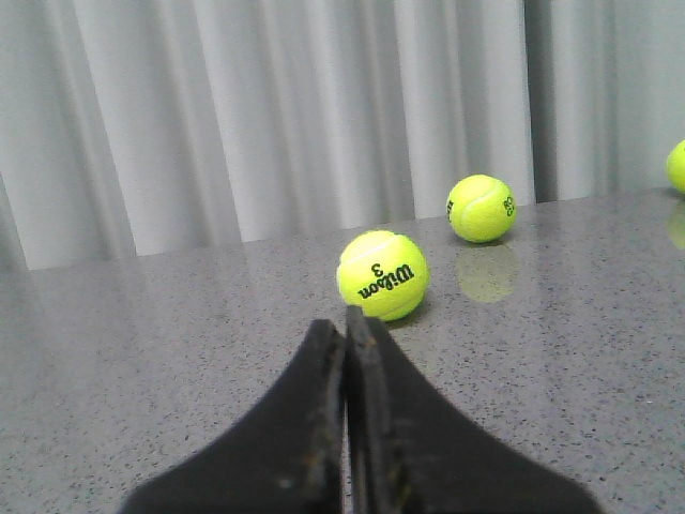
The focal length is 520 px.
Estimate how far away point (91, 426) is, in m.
0.32
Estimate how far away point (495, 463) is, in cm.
6.5
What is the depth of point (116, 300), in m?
0.55
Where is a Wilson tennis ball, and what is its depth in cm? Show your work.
Location: (383, 275)
Endpoints: (339, 262), (426, 287)
Size in pixels = √((426 − 339)² + (287 − 262)²) = 91 px
True size ≈ 6.5 cm
Distance from the camera = focal length × true size / size in pixels = 520 × 6.5 / 91 = 37.1 cm
